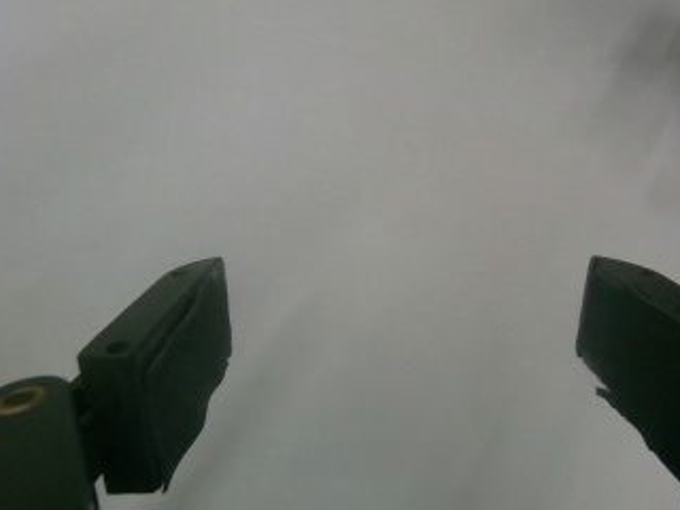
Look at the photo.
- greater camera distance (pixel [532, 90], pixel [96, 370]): pixel [532, 90]
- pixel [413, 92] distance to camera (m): 0.23
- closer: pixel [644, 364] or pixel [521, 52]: pixel [644, 364]
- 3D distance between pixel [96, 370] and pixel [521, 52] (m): 0.28
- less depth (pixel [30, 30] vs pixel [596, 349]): pixel [596, 349]
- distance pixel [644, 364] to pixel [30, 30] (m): 0.24
